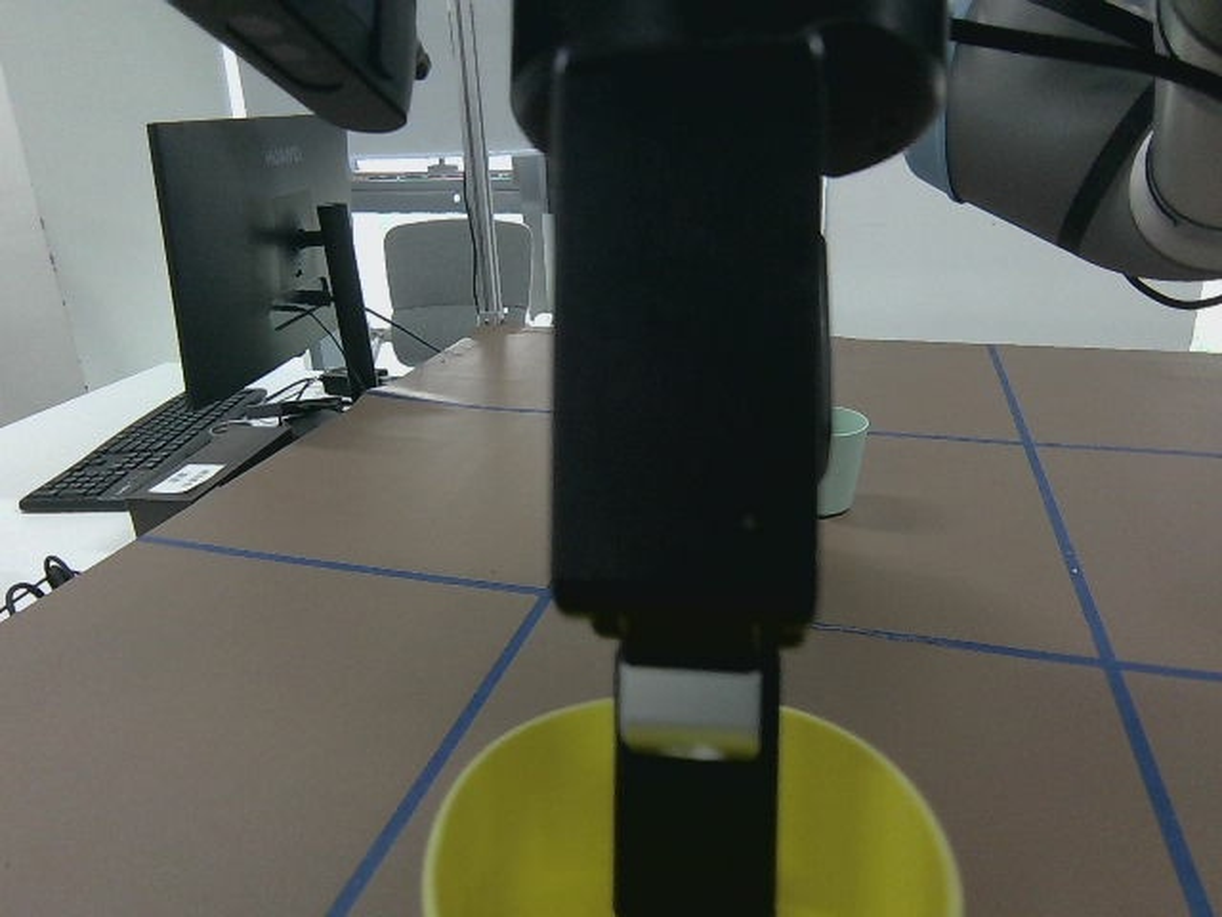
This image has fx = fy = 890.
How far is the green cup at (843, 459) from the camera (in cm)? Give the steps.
True span ≈ 9.8 cm
Endpoints: (833, 515), (852, 410)
Span in the image = √((852 - 833)² + (515 - 410)²) = 107 px
Depth = focal length · true span / span in the image = 890 · 9.8 / 107 = 81.5 cm
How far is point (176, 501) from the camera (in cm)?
95.3
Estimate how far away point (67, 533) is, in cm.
103.3
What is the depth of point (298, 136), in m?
1.22
